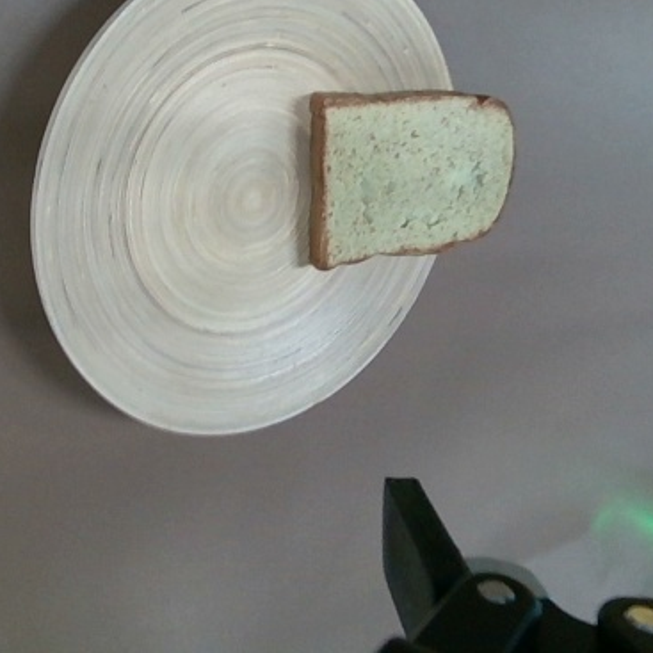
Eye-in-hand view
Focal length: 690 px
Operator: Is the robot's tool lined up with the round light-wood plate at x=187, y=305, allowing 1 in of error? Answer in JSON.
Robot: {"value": true}
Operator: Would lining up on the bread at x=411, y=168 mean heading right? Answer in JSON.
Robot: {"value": true}
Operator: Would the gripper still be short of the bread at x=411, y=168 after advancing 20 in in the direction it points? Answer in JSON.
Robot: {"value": false}
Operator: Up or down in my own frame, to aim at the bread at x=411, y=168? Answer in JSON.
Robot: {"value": "up"}
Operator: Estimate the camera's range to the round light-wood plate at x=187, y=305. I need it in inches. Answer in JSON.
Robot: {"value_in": 16.9}
